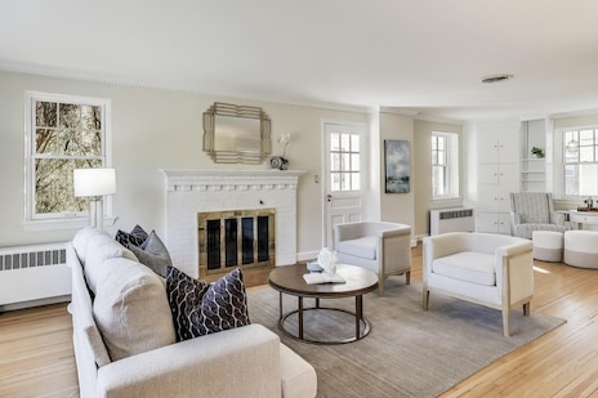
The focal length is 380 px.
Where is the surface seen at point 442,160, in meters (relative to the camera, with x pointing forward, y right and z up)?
(7.48, 2.82, 0.77)

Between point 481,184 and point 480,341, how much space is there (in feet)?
17.0

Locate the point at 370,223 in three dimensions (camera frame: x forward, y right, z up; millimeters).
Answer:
(4893, 918, -311)

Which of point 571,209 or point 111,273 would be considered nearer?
point 111,273

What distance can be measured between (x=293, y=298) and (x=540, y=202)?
4.92 metres

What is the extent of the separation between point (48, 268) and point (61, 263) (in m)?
0.11

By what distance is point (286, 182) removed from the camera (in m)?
5.33

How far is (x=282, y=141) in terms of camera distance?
17.5 feet

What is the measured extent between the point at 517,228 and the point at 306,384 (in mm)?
5773

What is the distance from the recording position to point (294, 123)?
5.46m

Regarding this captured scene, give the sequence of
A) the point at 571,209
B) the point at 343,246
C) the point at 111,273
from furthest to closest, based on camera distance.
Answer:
the point at 571,209
the point at 343,246
the point at 111,273

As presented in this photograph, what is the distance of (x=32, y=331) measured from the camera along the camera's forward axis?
124 inches

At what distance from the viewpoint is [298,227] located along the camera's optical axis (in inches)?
220

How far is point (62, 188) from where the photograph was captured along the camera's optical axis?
3.96 meters

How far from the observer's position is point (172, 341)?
1531 mm

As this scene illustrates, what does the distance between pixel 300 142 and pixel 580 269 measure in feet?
13.5

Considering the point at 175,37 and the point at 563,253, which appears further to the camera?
the point at 563,253

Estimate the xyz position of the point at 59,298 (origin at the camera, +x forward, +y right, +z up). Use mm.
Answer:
(3844, -2452, -1014)

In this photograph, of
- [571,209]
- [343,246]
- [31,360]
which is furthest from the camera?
[571,209]

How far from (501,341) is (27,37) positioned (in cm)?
442

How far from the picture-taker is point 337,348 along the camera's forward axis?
2.80m

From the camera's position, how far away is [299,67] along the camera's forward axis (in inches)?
151

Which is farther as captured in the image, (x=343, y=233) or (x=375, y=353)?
(x=343, y=233)
